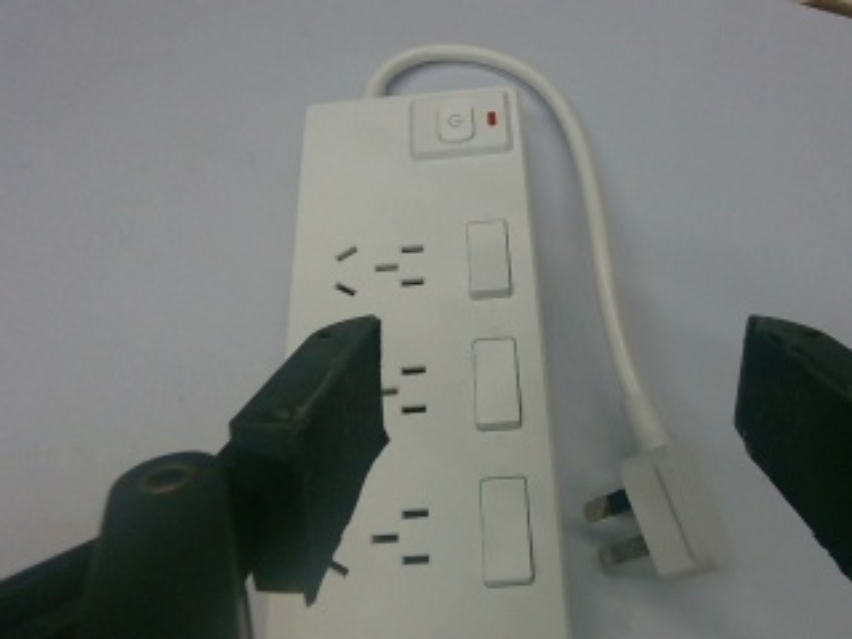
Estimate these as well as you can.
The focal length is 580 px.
Query: Give me the width of the square power button at (459, 123), please.
Result: Close to 3.7 cm.
Query: Taking depth into account, what's the distance between the square power button at (459, 123) and the power strip at (411, 256)?
Result: roughly 5.8 cm
